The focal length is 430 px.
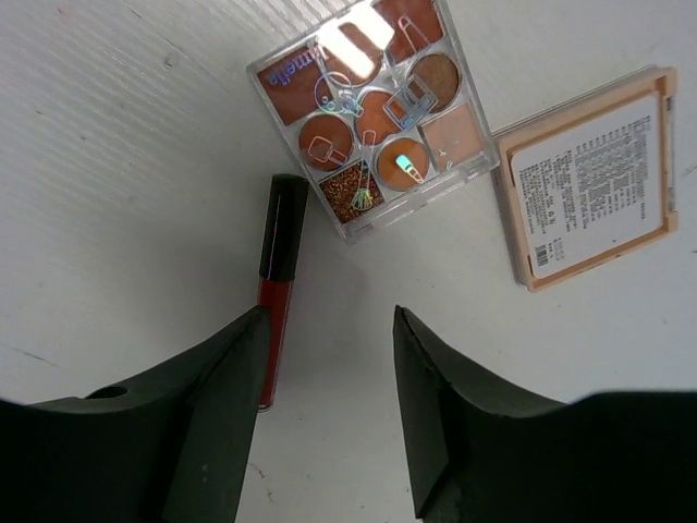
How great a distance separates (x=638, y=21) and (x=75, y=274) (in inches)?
8.94

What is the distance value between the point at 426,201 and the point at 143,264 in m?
0.111

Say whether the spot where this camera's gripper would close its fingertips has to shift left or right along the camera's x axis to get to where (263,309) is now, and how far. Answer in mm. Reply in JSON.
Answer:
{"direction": "left", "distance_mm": 22}

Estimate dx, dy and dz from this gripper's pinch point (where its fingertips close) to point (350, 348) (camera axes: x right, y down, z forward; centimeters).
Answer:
(0.7, 2.0, 4.6)

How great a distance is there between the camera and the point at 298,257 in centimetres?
17.1

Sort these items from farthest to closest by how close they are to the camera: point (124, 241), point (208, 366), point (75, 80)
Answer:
point (124, 241) > point (75, 80) > point (208, 366)

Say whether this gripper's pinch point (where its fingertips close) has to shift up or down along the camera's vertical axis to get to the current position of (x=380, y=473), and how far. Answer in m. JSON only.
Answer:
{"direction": "down", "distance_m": 0.098}

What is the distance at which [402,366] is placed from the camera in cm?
12.4

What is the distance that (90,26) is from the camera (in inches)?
4.99

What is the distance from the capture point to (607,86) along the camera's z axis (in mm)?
161

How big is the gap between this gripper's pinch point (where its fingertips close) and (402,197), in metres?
0.052

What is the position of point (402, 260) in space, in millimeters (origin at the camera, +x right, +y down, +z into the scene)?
(23, -3, 180)

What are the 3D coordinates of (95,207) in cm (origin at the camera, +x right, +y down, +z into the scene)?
(-9.0, -2.1, 15.0)

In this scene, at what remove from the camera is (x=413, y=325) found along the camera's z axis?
0.122 metres

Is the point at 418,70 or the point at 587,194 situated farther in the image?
the point at 587,194

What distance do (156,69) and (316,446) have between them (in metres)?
0.182

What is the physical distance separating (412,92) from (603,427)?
0.441ft

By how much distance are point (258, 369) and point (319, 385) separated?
0.255ft

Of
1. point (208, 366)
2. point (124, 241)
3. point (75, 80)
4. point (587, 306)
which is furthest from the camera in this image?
point (587, 306)

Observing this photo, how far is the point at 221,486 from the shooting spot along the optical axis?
0.093m

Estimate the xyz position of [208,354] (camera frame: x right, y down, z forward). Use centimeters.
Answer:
(-3.2, 2.0, 9.8)

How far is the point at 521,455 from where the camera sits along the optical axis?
0.048 m

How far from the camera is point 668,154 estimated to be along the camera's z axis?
17.0 centimetres

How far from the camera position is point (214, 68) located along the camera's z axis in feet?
0.450

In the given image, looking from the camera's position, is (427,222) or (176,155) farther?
(427,222)

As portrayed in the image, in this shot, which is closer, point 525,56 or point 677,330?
point 525,56

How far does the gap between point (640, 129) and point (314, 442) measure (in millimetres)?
202
